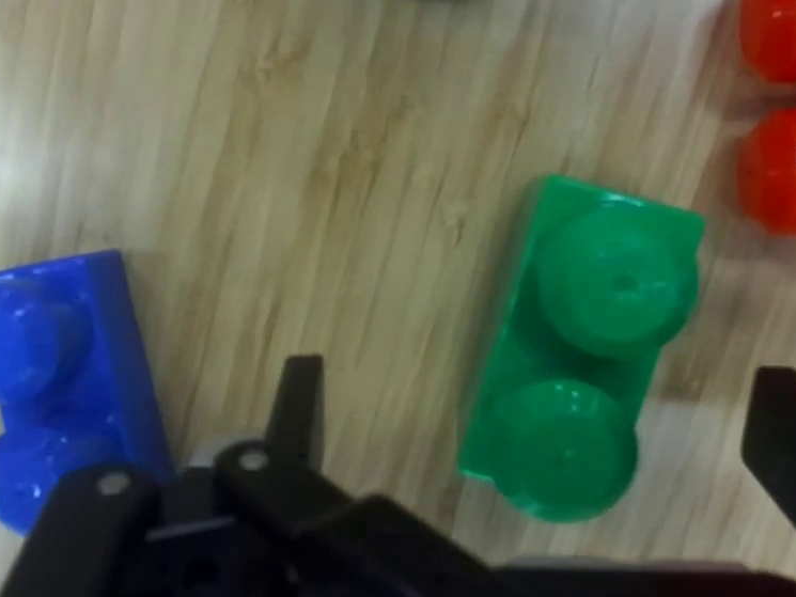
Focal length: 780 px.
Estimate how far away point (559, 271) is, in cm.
13.6
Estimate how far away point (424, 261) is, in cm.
19.2
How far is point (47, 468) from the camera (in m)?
0.167
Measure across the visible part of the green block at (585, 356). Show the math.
True size ≈ 3.1 cm
Endpoints: (494, 330), (651, 375)
Size in the image = √((651 − 494)² + (375 − 330)²) = 163 px
